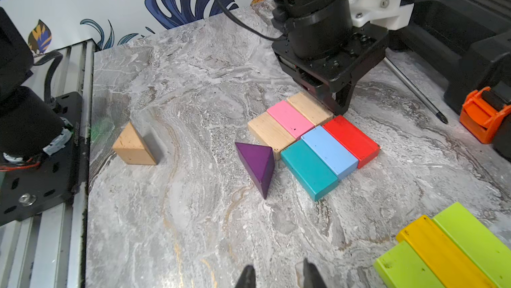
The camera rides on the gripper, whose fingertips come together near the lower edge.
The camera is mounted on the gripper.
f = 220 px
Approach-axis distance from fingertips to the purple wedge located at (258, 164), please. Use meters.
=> The purple wedge located at (258, 164) is 0.125 meters ahead.
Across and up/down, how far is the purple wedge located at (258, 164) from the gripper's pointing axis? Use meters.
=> To center the purple wedge located at (258, 164) on the tool axis, the gripper moves 0.024 meters left and 0.021 meters down.
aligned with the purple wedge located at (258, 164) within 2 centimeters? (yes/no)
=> no
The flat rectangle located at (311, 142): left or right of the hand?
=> Right, I think.
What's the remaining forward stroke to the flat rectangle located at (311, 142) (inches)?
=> Something like 6.4 inches.
